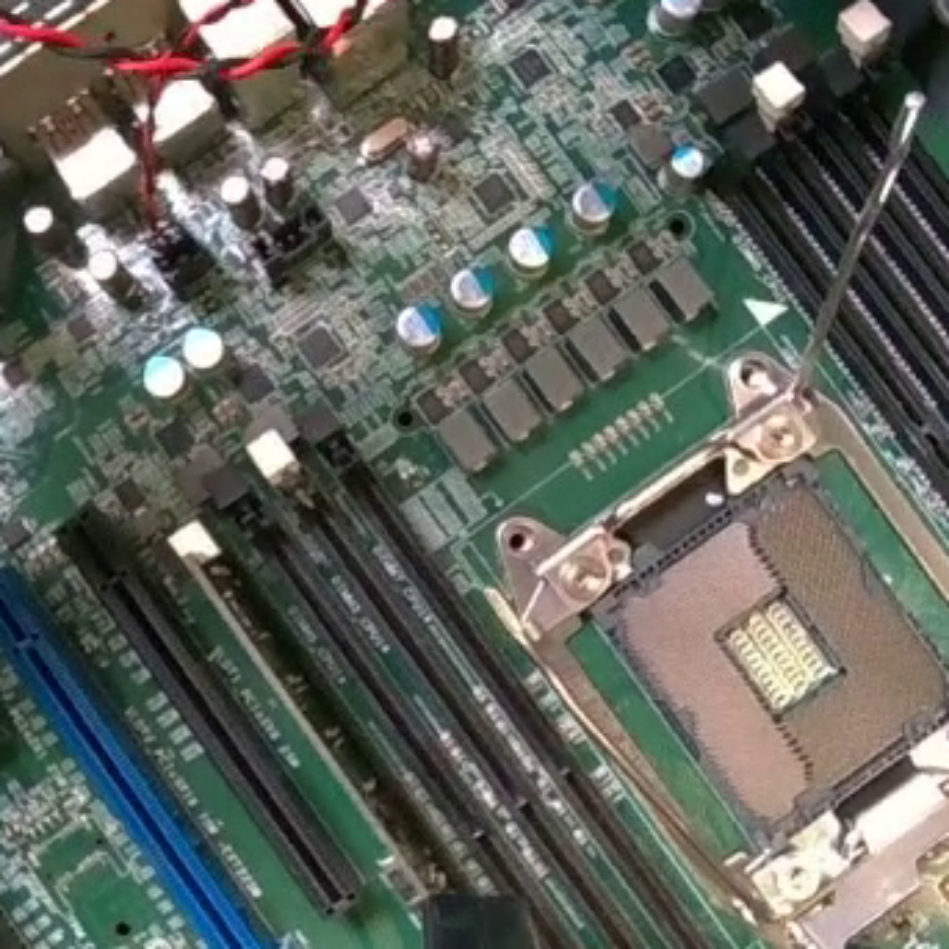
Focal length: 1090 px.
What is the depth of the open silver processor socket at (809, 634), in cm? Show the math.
Real size ~ 7.8 cm
Edge pixels: (622, 773), (938, 540)
Size in the image = sqrt((938 - 622)**2 + (773 - 540)**2) = 393 px
Distance = focal length * real size / size in the image = 1090 * 7.8 / 393 = 21.6 cm
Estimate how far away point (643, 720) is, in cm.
21.2
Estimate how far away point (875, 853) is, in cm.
20.4
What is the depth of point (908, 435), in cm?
21.0
